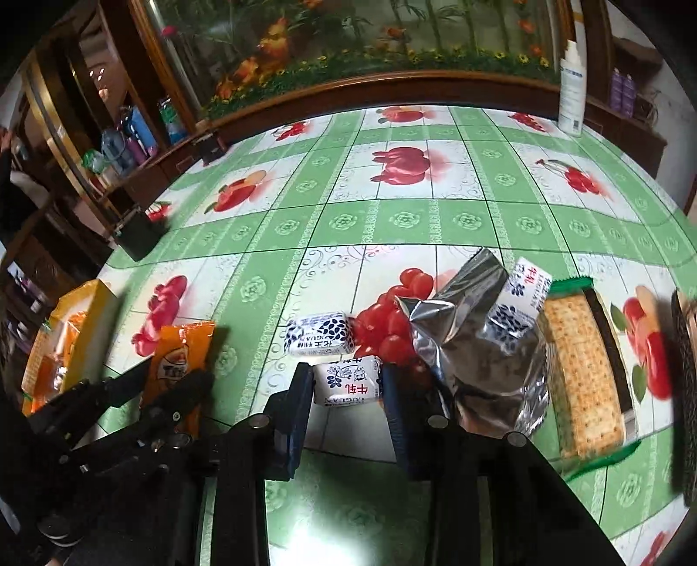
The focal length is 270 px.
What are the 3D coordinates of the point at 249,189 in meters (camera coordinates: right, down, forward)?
(-0.120, -0.140, 0.301)

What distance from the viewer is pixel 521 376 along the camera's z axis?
94 millimetres

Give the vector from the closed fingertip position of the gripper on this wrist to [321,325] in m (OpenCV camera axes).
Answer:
(-0.013, -0.023, 0.009)

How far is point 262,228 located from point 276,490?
0.214 metres

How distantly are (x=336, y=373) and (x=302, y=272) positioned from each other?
0.297ft

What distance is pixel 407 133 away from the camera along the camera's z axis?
30.0 cm

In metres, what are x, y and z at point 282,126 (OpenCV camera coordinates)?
(-0.121, -0.340, 0.432)

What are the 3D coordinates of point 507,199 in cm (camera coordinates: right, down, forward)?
(14.1, -8.7, 18.7)

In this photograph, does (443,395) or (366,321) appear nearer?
(443,395)

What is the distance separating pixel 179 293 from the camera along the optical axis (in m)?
0.216

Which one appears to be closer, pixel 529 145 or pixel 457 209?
pixel 457 209

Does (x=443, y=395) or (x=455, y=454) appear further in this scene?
(x=443, y=395)

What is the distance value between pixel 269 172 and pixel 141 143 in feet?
4.892

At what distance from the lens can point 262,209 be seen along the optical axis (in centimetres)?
25.9

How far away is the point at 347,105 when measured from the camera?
34.87 inches

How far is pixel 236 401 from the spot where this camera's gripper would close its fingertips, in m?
0.071

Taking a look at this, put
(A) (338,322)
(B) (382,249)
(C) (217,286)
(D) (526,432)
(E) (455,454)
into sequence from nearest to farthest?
(E) (455,454), (D) (526,432), (A) (338,322), (B) (382,249), (C) (217,286)

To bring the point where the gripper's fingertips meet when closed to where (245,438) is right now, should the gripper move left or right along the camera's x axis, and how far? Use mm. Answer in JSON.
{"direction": "left", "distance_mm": 31}

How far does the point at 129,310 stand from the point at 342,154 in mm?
314

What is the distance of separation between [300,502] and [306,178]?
0.293 meters

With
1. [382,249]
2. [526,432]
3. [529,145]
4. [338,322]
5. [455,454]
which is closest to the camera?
[455,454]

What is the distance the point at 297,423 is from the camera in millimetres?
84

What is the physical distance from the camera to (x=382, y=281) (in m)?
0.167

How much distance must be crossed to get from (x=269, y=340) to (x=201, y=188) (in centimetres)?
34.2

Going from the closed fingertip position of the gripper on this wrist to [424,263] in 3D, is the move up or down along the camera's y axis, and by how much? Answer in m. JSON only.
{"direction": "up", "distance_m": 0.061}

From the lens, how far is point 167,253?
0.881ft

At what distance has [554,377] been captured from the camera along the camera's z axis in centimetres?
9.8
